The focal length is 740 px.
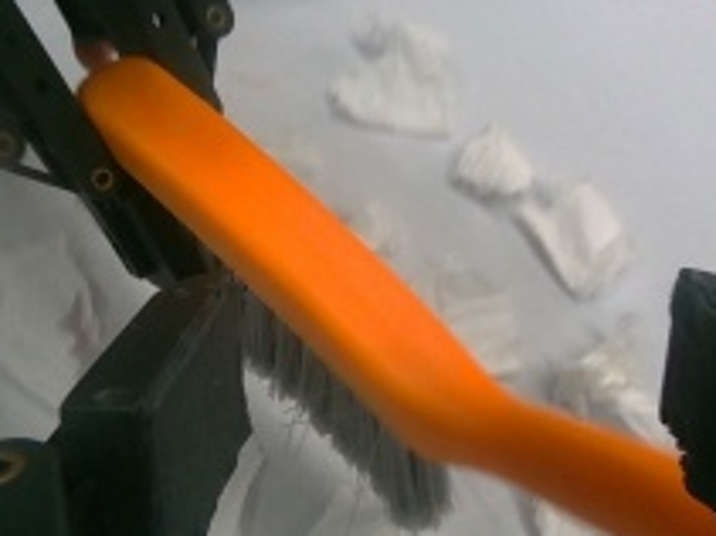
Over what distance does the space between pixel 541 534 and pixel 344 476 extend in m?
0.066

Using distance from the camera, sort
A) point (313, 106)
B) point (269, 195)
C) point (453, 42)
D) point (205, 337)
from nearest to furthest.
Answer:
point (205, 337) → point (269, 195) → point (313, 106) → point (453, 42)

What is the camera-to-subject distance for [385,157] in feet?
1.057

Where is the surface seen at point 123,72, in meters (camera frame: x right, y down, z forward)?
(-0.052, -0.044, 0.168)

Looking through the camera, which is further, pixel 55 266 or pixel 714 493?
pixel 55 266

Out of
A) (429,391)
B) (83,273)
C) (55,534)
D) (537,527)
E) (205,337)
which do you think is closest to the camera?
(55,534)

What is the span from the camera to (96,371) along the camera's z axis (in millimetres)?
76

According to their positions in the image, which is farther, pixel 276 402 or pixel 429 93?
pixel 429 93

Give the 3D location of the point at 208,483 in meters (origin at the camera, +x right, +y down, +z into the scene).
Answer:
(-0.017, 0.024, 0.083)

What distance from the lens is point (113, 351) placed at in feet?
0.261

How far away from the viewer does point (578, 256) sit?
297 mm

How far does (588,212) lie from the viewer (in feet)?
1.006

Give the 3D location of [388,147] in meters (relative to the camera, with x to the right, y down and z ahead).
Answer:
(0.014, -0.053, 0.326)

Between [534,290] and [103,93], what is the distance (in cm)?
18.5

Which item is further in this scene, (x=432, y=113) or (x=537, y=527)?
(x=432, y=113)

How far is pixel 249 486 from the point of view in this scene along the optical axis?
0.234 meters

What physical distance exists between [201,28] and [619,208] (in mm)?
203

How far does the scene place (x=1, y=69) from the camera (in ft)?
0.501

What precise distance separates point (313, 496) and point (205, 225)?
0.123 metres

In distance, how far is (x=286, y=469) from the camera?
24.0 centimetres

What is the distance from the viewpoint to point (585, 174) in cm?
32.9

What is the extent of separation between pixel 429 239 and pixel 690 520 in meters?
0.202

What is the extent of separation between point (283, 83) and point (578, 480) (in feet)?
0.865
